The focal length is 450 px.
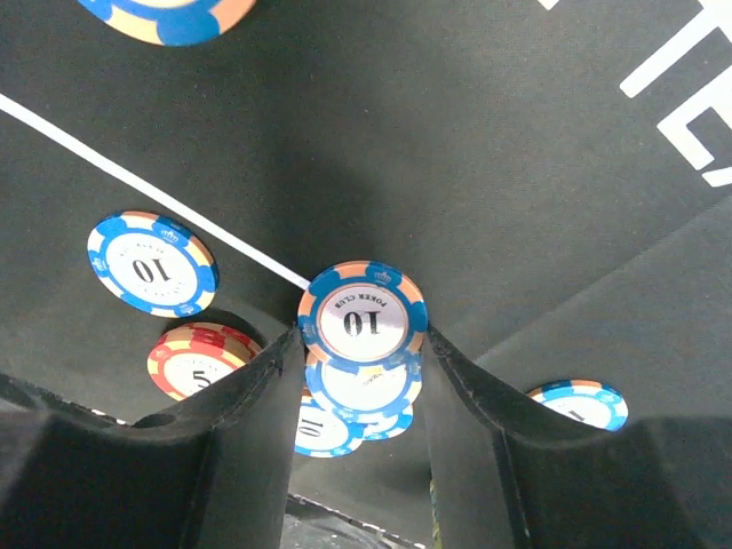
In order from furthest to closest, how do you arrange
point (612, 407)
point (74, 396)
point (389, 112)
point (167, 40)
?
point (74, 396) > point (612, 407) > point (389, 112) > point (167, 40)

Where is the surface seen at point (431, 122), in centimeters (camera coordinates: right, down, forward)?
(1.5, -3.6, 10.4)

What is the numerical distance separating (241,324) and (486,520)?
0.109 metres

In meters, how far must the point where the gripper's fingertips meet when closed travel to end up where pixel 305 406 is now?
0.036

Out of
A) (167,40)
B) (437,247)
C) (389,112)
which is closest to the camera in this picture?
(167,40)

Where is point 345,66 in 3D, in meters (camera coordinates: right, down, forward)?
(-0.005, -0.046, 0.098)

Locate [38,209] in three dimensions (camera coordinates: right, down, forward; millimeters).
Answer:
(-97, -20, 131)

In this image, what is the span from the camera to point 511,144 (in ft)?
0.345

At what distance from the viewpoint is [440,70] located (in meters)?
0.096

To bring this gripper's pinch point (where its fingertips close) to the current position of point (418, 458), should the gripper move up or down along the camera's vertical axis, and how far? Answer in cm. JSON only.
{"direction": "down", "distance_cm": 6.1}

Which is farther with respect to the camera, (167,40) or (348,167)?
(348,167)

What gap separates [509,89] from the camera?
97 millimetres

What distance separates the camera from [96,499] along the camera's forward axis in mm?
39

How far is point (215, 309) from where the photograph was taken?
5.95 inches

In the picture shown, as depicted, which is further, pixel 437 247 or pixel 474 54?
pixel 437 247

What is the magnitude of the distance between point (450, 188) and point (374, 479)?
0.163m

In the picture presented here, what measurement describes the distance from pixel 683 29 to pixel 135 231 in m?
0.140

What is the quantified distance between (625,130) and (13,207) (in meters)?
0.167

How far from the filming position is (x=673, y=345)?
5.59 inches

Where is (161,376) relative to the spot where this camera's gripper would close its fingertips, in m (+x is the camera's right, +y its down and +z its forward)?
(-0.071, 0.015, 0.009)

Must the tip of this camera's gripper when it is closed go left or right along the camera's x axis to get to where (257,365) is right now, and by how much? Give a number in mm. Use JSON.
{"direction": "left", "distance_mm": 24}

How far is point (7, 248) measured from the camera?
0.142 m

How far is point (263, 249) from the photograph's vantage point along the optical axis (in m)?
0.133

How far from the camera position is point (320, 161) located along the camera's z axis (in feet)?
0.370

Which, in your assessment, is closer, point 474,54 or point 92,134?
point 474,54

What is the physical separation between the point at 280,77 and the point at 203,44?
0.70 inches

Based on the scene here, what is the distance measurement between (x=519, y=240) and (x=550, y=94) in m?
0.039
